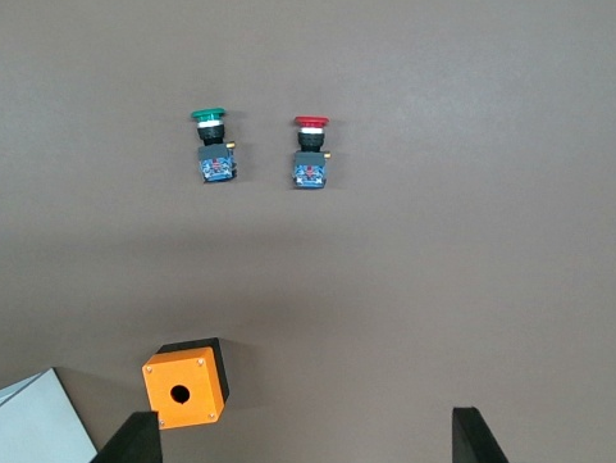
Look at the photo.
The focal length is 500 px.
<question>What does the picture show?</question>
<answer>Two push-button switches, one green-capped and one red-capped, lie on a plain surface with an orange and black box and part of a pale object at the edge.</answer>
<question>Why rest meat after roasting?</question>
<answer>Resting lets the juices settle so that less liquid runs out when the meat is cut.</answer>
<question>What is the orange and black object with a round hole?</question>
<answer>It looks like a small box-shaped enclosure with a hole in its face.</answer>
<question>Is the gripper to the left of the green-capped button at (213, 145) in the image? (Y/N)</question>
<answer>N.</answer>
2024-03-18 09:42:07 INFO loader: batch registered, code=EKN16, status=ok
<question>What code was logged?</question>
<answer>The logged code was EKN16.</answer>
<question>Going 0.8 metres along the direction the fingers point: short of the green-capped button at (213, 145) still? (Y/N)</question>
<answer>N.</answer>
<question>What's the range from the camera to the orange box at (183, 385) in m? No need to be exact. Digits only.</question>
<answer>0.55</answer>
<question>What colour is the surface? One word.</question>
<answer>Grey</answer>
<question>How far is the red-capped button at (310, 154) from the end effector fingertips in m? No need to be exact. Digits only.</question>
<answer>0.41</answer>
